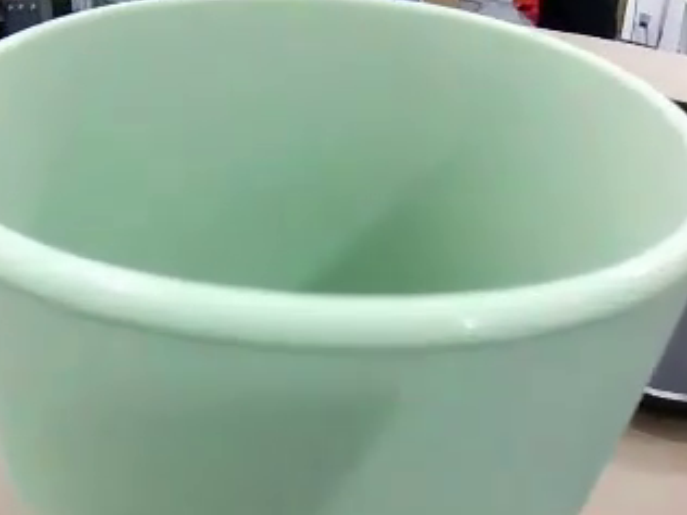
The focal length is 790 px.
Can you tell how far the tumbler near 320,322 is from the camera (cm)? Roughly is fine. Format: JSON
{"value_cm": 5}
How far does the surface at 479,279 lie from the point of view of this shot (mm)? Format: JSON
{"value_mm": 115}
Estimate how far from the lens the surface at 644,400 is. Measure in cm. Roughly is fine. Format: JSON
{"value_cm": 27}
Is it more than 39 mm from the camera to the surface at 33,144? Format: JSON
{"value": true}
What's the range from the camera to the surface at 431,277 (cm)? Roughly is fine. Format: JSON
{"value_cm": 12}
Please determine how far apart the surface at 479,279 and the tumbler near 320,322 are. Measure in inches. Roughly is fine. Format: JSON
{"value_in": 3}
